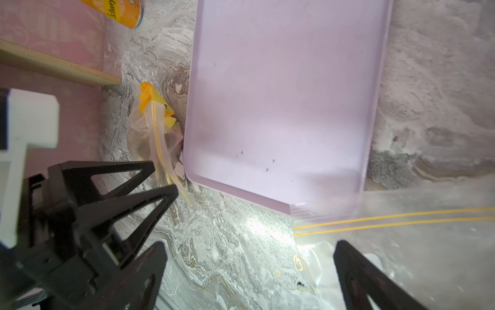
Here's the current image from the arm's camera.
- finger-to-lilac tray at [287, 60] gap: 208 mm
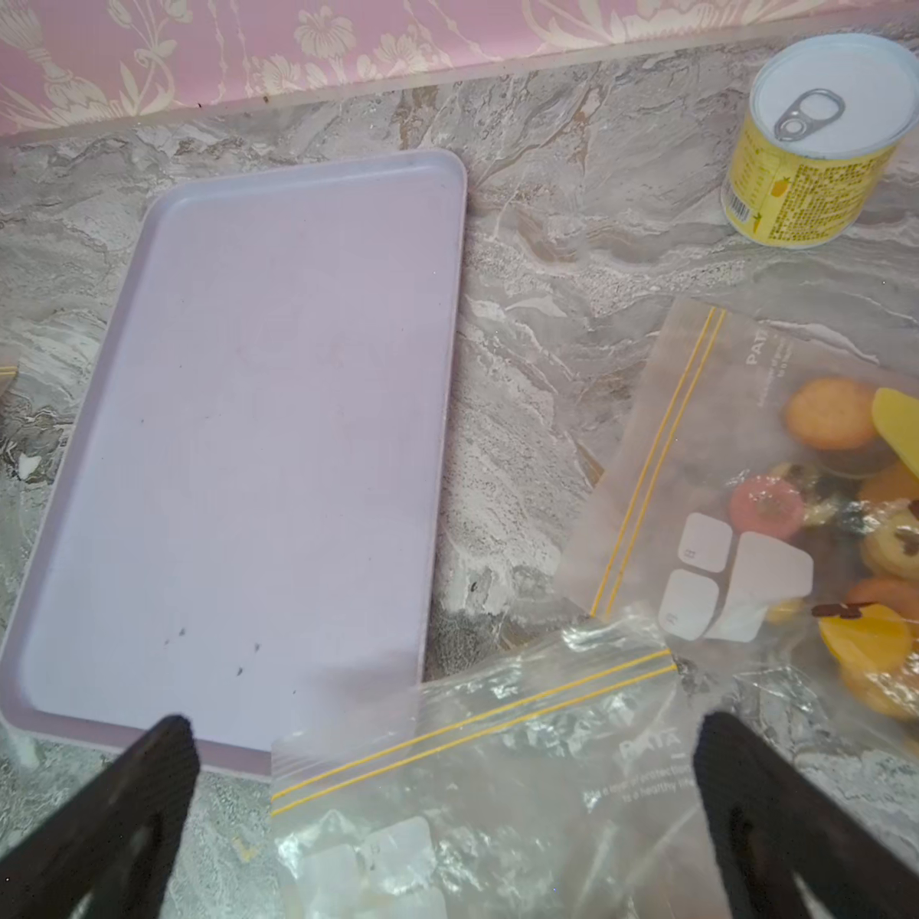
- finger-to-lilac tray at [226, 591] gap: 249 mm
